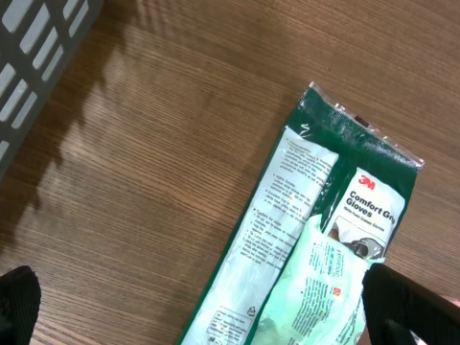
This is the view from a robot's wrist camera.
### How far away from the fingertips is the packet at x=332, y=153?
Around 21.6 cm, I'd say.

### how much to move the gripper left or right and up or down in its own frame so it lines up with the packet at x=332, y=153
It's 11.4 cm right and 3.1 cm down.

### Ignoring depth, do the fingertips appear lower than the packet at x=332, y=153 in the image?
Yes.

